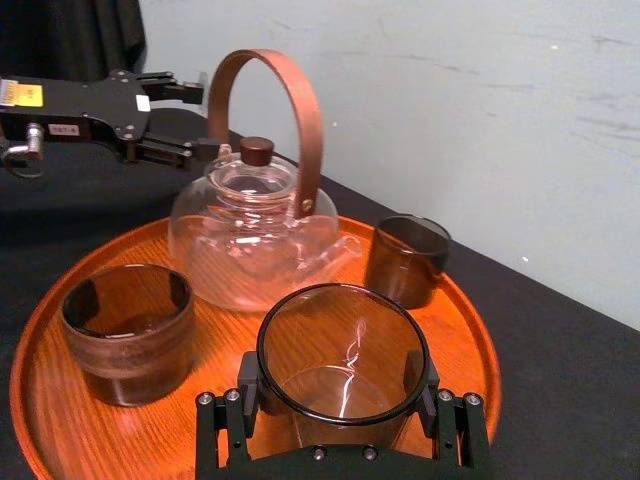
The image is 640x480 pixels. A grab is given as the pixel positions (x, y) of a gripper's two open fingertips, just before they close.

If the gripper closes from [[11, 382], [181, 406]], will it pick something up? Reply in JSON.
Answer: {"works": false, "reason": "slips"}

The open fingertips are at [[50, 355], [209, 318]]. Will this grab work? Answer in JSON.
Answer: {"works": true}

